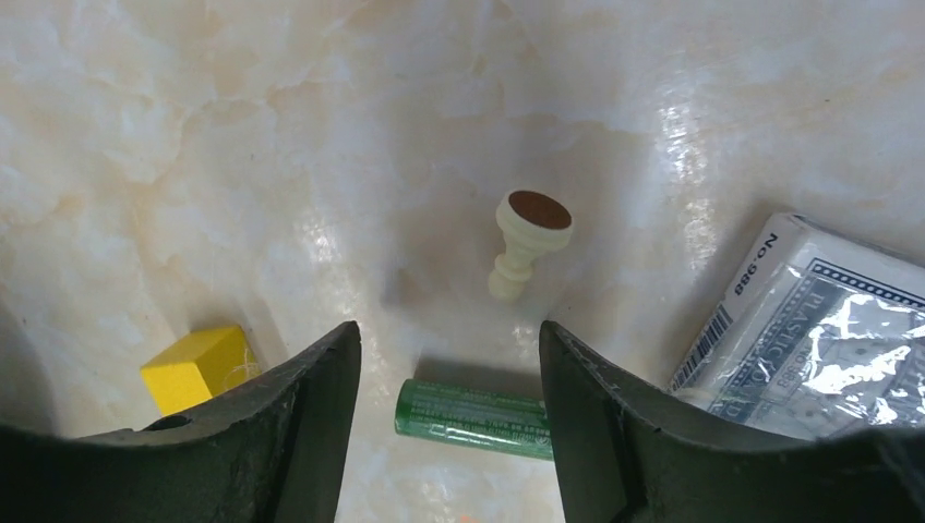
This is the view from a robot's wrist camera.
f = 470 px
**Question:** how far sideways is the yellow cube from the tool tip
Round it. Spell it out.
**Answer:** Left eight centimetres

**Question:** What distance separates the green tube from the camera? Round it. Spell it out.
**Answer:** Fifteen centimetres

